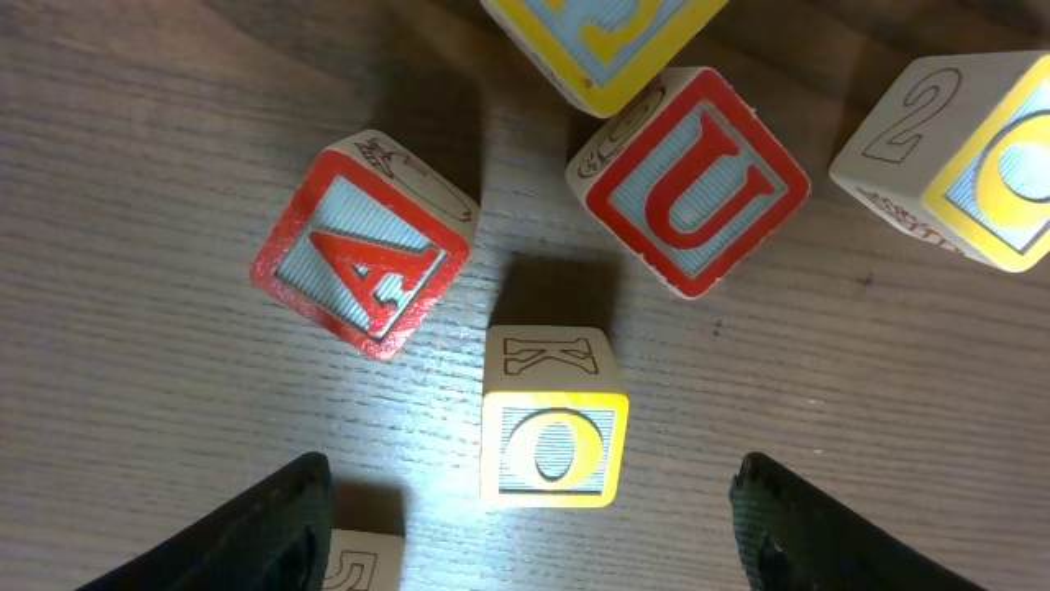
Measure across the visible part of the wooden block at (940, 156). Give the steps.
Real size: about 3.7 cm
Endpoints: (940, 58), (940, 243)
Size in pixels = 243 - 58 = 185 px
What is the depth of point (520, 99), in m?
0.113
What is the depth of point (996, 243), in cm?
9.7
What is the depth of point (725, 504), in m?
0.158
